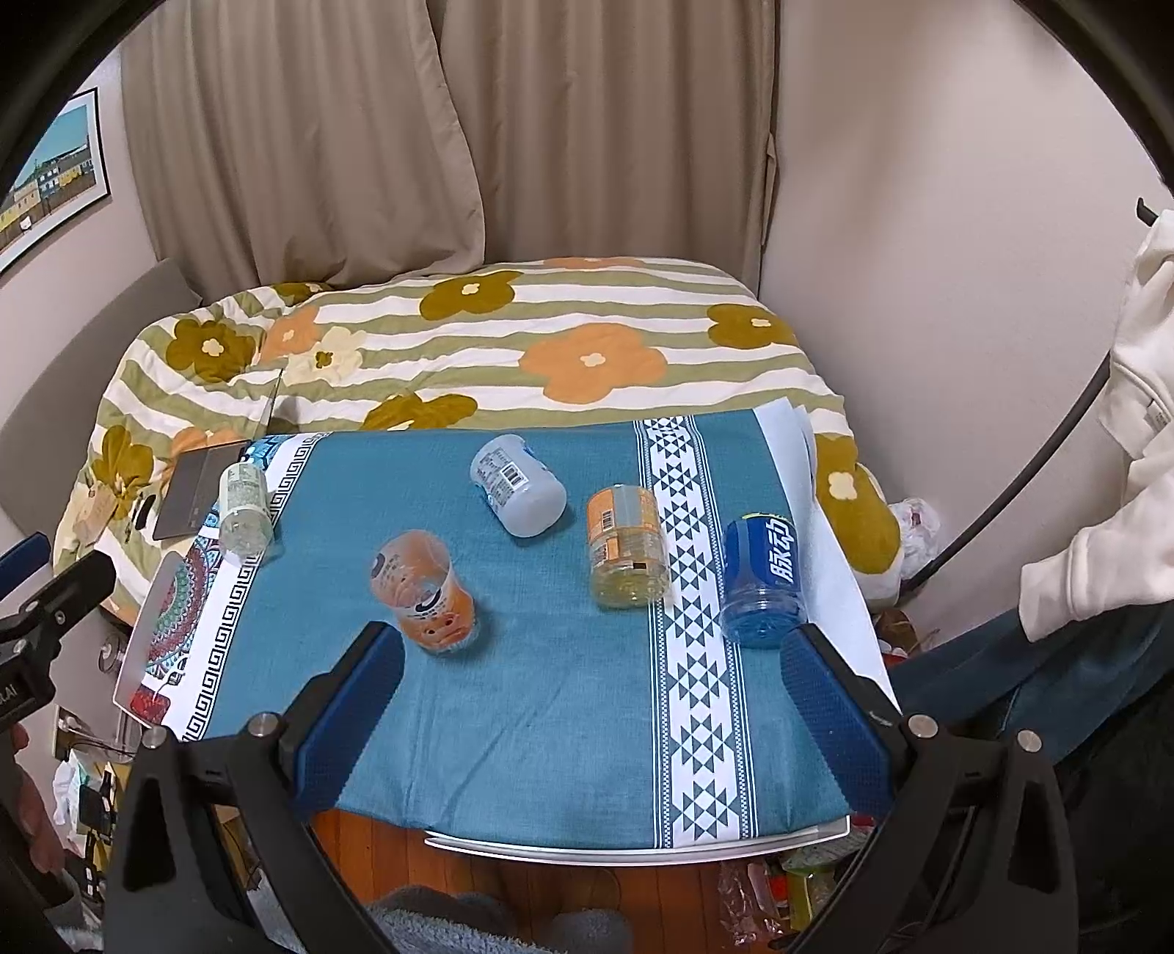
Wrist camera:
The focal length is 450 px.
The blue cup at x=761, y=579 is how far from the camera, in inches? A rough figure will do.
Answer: Looks like 12 inches.
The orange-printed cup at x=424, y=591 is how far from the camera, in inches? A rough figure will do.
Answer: Looks like 11 inches.
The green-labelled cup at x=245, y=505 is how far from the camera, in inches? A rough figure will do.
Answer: Looks like 14 inches.
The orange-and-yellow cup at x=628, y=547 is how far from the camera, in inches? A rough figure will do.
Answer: Looks like 13 inches.
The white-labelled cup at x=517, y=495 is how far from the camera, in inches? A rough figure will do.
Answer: Looks like 14 inches.
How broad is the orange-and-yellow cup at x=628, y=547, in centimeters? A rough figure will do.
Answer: The orange-and-yellow cup at x=628, y=547: about 6 centimeters.
